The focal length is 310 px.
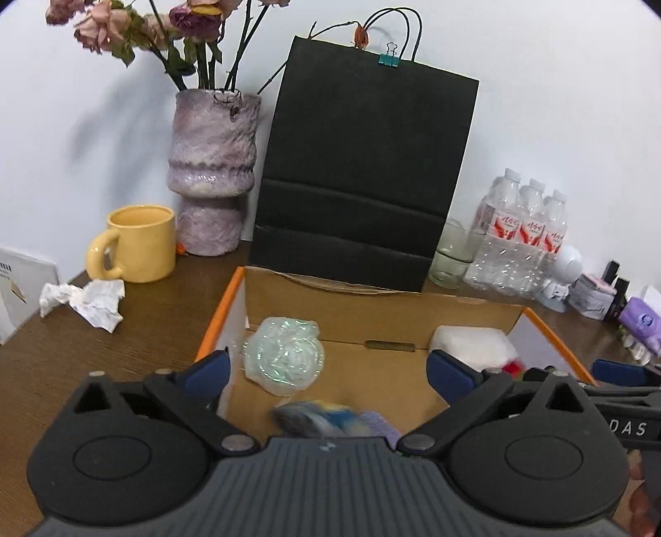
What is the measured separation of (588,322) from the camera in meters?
0.495

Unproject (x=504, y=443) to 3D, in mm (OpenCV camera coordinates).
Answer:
(38, 36, 53)

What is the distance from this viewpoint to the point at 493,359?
272 mm

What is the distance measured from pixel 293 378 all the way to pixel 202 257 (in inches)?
11.17

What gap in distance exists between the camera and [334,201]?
394mm

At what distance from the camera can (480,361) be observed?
0.270 meters

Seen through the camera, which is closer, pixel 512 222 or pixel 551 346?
pixel 551 346

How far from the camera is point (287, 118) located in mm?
347

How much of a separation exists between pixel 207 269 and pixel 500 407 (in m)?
0.396

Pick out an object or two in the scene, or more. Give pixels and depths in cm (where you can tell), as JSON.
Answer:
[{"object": "cardboard box", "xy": [413, 314], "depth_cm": 30.8}, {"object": "blurred snack packet", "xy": [314, 417]}]

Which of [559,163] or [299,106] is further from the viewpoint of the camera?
[559,163]

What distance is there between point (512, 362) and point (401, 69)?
370mm

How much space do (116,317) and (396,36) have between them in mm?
550

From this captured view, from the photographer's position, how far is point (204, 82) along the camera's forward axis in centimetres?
31.2

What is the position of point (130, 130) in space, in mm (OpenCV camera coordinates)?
(-373, -275, 441)

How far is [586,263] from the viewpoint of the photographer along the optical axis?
0.551 m

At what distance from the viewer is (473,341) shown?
0.946 feet

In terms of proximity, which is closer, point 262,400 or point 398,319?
point 262,400
